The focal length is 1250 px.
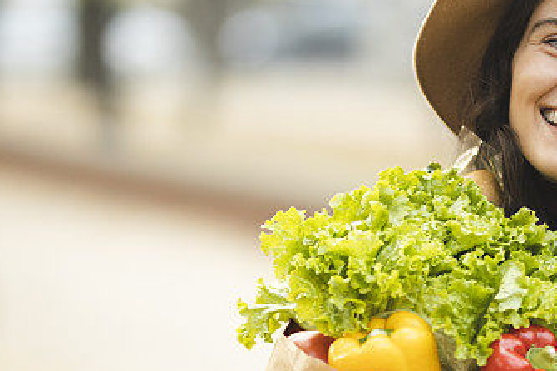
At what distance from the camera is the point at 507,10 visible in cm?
243

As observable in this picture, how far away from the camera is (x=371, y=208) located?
2.16 m

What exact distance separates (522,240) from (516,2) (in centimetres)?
56

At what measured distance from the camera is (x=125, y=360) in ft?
30.1

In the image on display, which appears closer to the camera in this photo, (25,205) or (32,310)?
(32,310)

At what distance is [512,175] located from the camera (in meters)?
2.29

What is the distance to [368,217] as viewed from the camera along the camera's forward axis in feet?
7.17

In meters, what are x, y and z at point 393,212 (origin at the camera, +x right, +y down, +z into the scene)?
(0.20, 0.05, 2.18)

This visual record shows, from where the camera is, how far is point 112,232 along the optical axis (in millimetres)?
14835

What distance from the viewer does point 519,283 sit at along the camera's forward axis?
1.97 metres

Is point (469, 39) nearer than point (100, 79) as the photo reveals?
Yes

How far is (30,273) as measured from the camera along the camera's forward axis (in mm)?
12296

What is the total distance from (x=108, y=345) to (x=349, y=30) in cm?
3127

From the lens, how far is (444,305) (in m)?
1.98

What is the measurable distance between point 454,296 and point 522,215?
0.74 ft

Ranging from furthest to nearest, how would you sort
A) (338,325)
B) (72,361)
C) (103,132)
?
(103,132), (72,361), (338,325)

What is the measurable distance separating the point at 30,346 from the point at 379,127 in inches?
602

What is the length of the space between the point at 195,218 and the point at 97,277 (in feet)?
11.9

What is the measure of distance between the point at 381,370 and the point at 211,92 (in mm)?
24901

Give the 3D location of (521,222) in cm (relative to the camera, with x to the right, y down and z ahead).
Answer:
(42, 6, 212)

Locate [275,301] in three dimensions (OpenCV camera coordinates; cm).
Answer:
(-1, 20, 218)

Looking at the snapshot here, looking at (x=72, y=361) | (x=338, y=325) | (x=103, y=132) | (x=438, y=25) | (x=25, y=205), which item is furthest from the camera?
(x=103, y=132)

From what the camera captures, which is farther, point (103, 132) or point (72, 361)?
point (103, 132)
